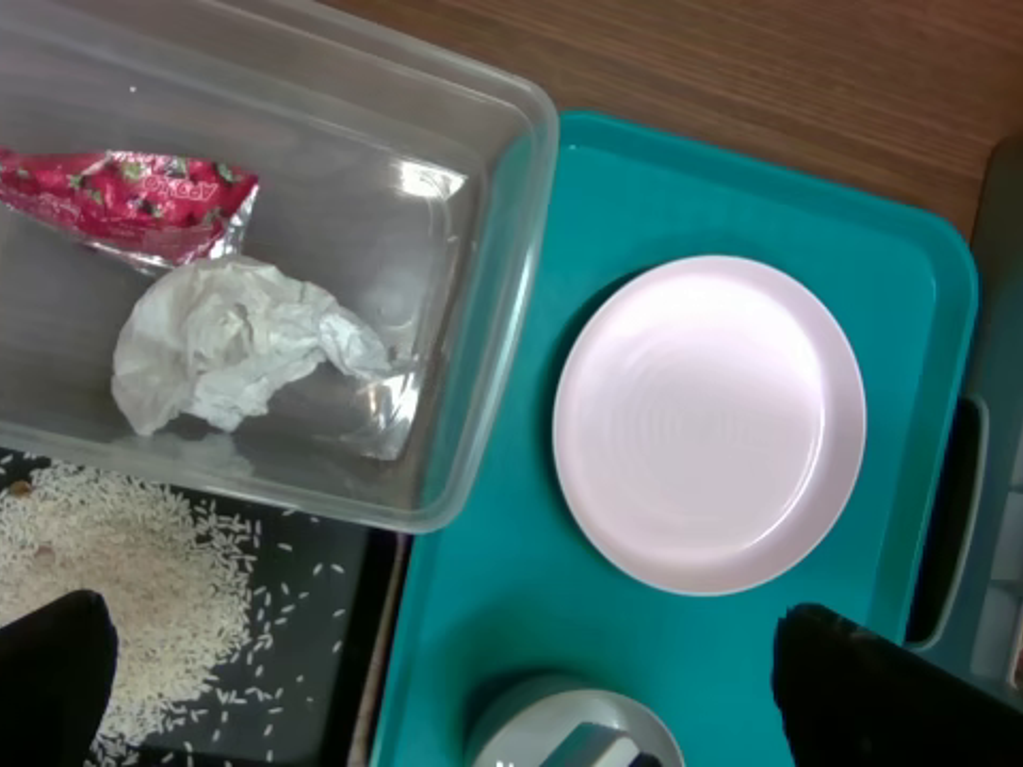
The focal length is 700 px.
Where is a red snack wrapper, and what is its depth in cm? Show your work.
Location: (154, 205)
Edges: (88, 241), (98, 152)
Apparent size = √((98 - 88)² + (241 - 152)²) = 90 px
Physical size ≈ 4.1 cm
Depth = focal length · physical size / apparent size = 700 · 4.1 / 90 = 31.9 cm
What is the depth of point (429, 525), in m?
0.271
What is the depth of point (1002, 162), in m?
0.425
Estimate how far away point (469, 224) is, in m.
0.370
